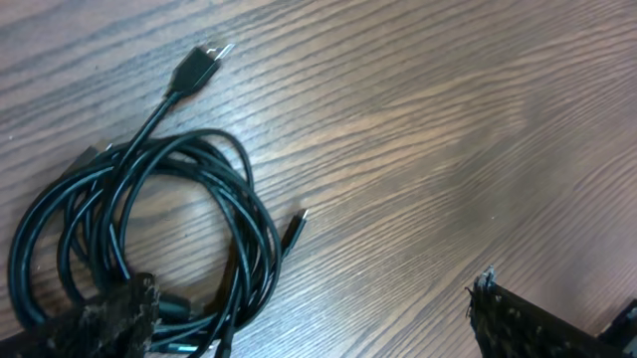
### What's the distance from my viewpoint to the surface at (166, 305)?
About 19.5 cm.

### how far the surface at (388, 178) from the surface at (166, 305)
Estimated: 18.4 cm.

### Which one's further back, the surface at (388, 178) or the surface at (204, 291)?
The surface at (388, 178), by depth.

### the camera and the surface at (75, 16) more than 30 cm apart?
no

### Depth to the surface at (166, 95), please.
Somewhere near 19.8 cm.

### From where this photo was taken, how far away is the surface at (461, 96)?
The surface at (461, 96) sits about 29.8 cm away.

### Next, the distance between the surface at (269, 183) and the surface at (461, 96).
Around 19.7 cm.

### the depth at the surface at (269, 183)?
Approximately 22.7 cm.

